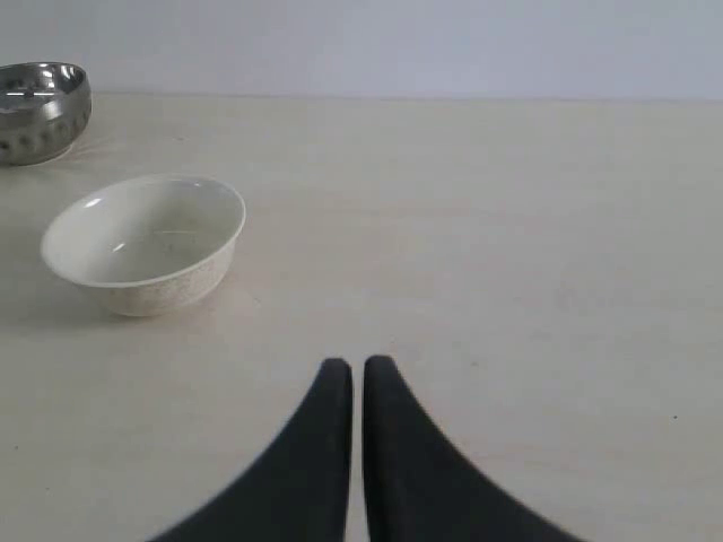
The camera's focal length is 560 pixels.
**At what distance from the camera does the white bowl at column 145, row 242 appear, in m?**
The camera is 0.433 metres from the white bowl at column 145, row 242.

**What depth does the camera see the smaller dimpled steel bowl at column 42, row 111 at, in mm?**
I'd estimate 510 millimetres.

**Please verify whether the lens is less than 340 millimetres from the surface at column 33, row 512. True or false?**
true

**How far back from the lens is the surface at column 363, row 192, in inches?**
19.3 inches.

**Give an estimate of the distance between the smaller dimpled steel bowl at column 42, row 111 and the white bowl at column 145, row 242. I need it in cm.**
Roughly 18.7 centimetres.

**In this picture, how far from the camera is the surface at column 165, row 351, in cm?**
About 34.2 centimetres.

